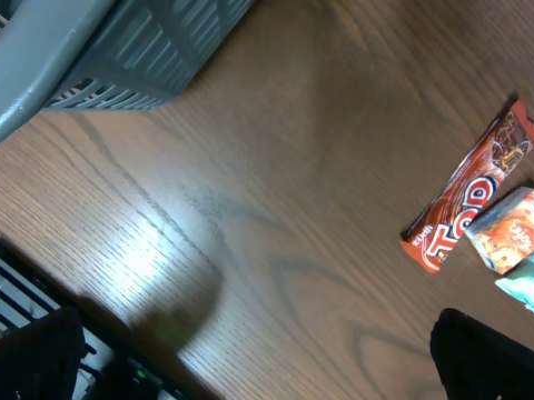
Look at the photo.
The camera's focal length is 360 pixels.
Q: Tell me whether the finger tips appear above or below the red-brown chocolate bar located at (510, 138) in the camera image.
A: Below
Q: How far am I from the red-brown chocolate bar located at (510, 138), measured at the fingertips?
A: 35.2 cm
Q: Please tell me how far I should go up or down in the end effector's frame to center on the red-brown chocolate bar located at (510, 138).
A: Down by 2.3 cm
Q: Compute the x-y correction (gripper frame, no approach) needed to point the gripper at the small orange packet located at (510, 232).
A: Right by 23.7 cm / down by 10.2 cm
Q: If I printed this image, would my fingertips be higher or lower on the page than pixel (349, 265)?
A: Lower
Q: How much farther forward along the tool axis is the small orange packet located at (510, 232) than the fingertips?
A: 21.7 cm
